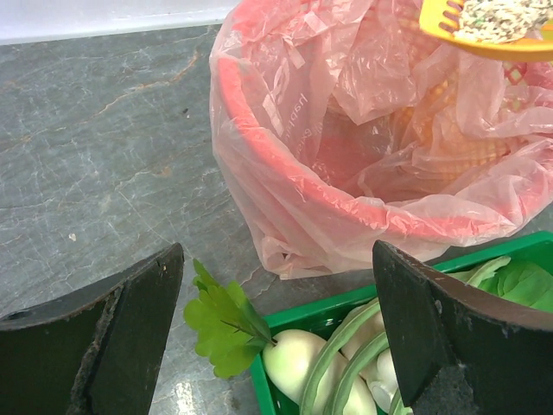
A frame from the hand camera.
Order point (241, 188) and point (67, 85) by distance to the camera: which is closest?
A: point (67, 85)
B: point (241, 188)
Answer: B
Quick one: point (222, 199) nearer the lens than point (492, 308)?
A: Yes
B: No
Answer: B
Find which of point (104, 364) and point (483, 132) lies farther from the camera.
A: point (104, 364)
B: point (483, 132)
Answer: B
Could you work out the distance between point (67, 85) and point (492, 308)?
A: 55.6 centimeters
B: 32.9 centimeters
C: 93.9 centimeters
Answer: A
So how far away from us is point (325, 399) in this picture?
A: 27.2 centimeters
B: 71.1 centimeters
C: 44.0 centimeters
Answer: A
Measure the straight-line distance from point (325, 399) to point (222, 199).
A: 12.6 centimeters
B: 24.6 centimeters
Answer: B
